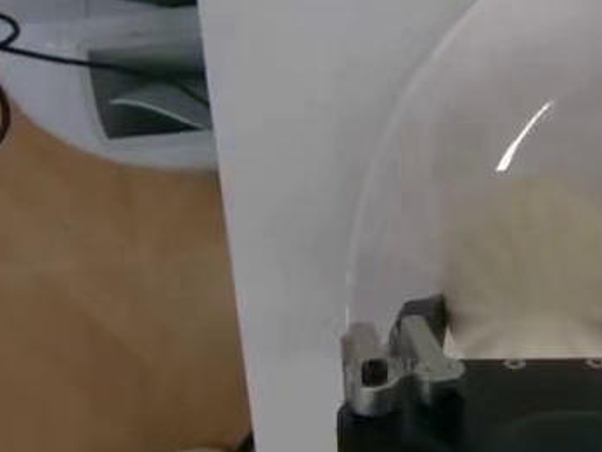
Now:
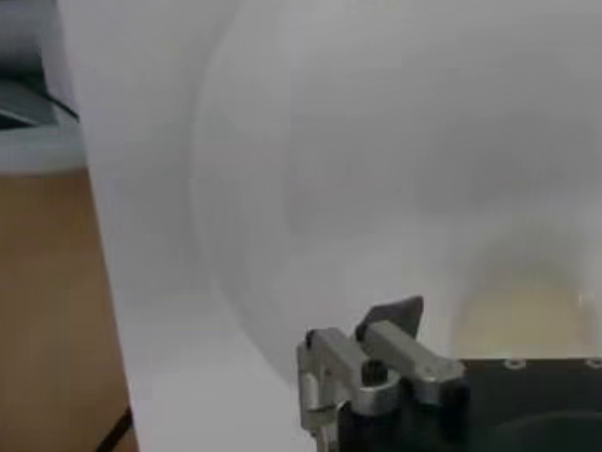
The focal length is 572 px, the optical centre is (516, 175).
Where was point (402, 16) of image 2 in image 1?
out of view
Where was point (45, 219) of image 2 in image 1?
[209, 209]
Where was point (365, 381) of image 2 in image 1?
on the gripper
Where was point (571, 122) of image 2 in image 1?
out of view
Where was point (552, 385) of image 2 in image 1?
on the gripper
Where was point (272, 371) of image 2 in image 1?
out of view
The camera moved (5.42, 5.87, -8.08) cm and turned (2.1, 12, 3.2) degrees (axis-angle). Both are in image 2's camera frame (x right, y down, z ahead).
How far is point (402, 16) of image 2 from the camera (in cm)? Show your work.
In image 1: out of view, so can't triangulate
Depth by eye ≈ 30.7 cm
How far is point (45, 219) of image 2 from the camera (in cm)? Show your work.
In image 1: (209, 209)
Lens distortion: too large to triangulate
Depth by eye ≈ 96.4 cm
